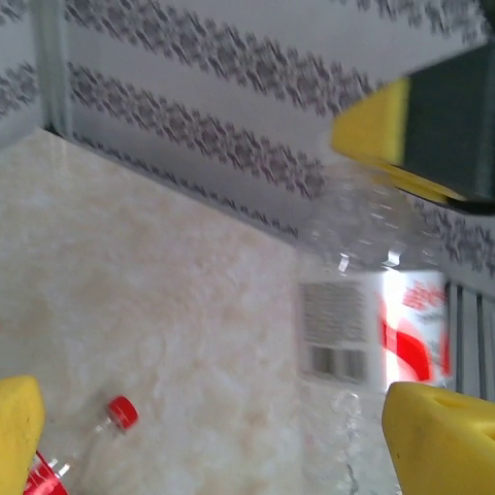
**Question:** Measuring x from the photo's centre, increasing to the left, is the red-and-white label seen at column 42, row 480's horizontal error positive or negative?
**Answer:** positive

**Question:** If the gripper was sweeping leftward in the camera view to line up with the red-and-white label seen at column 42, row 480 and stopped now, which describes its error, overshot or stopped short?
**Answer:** stopped short

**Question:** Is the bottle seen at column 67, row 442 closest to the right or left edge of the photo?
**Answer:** left

